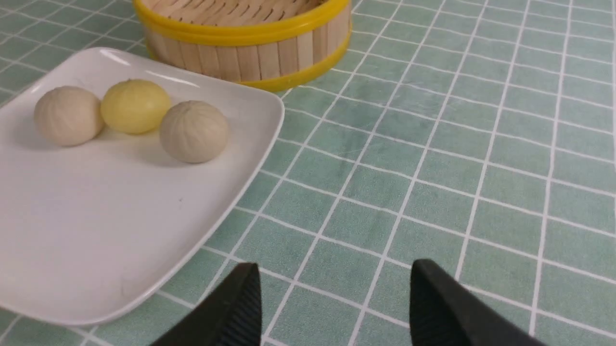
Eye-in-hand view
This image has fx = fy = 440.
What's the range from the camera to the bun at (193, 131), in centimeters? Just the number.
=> 32.3
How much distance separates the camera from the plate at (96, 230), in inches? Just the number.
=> 12.0
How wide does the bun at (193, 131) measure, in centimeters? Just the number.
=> 5.1
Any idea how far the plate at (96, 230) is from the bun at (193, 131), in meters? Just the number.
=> 0.097
